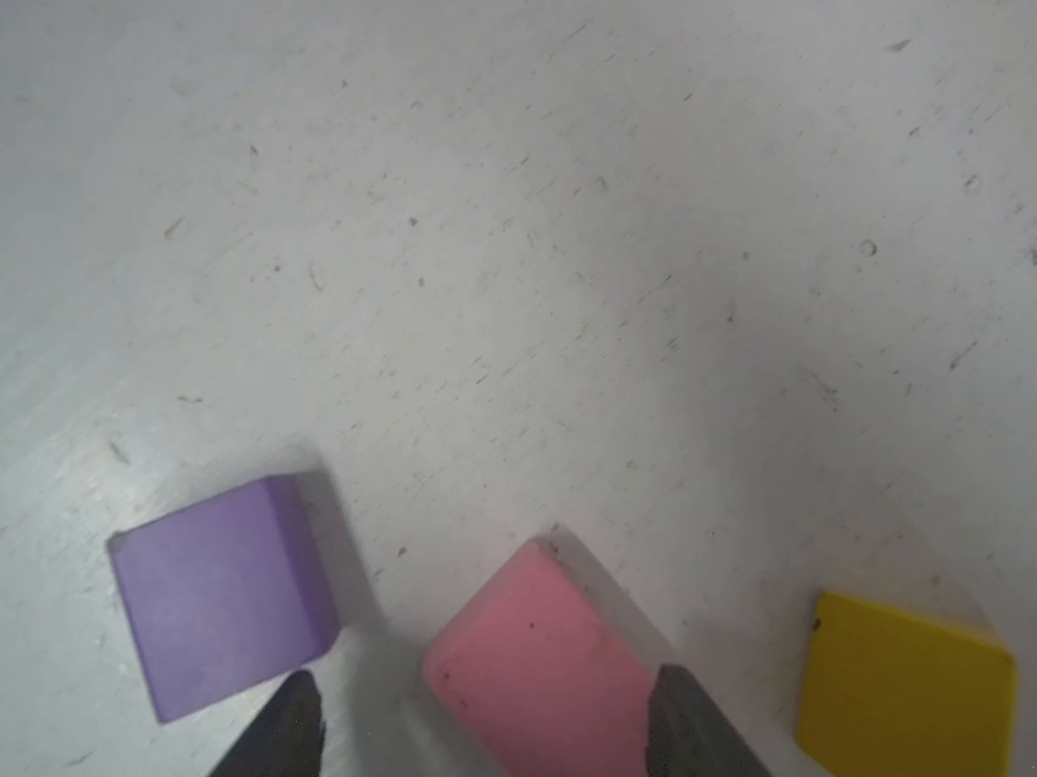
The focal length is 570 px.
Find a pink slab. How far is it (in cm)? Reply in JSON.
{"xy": [536, 673], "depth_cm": 9.4}
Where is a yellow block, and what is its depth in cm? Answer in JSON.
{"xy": [906, 691], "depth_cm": 8.8}
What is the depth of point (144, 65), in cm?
11.6
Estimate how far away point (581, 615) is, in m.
0.094
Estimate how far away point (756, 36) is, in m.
0.125
